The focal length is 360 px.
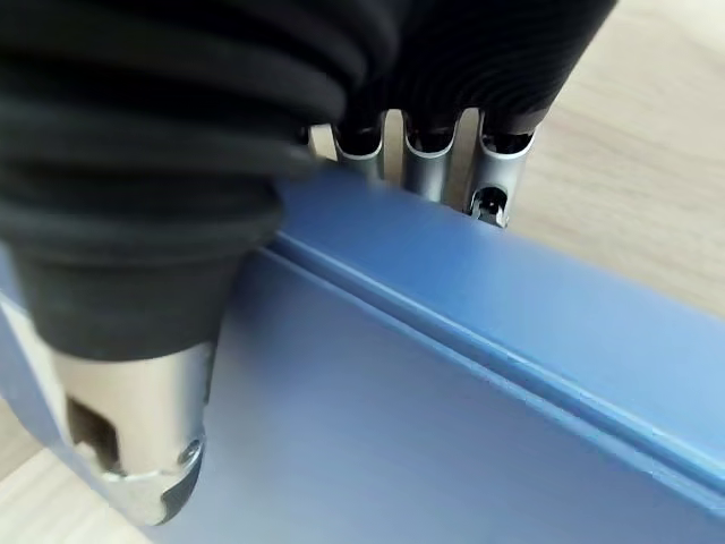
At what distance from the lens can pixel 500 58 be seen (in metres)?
0.069

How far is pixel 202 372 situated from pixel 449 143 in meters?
0.096

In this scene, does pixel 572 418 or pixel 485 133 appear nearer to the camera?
pixel 572 418

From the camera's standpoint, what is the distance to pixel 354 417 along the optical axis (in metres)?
0.091

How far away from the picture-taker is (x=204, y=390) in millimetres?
83

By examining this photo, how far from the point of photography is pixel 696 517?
2.39 inches

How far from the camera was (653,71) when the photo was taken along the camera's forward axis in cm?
11.7

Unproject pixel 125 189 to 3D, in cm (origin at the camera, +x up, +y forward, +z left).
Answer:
(1.4, 5.0, 3.1)

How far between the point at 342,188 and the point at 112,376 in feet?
0.215

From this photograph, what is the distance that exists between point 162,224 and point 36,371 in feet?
0.327

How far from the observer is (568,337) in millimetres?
72

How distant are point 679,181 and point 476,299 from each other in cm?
11.6

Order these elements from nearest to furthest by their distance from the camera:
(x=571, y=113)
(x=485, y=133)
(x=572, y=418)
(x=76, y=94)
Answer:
(x=76, y=94) → (x=572, y=418) → (x=485, y=133) → (x=571, y=113)

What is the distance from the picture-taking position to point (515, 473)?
0.076 meters

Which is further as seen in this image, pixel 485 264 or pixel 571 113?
pixel 571 113

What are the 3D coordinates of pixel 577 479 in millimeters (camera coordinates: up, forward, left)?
(-37, 69, -45)

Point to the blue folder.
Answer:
(453, 407)

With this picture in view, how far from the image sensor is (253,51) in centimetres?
4.4
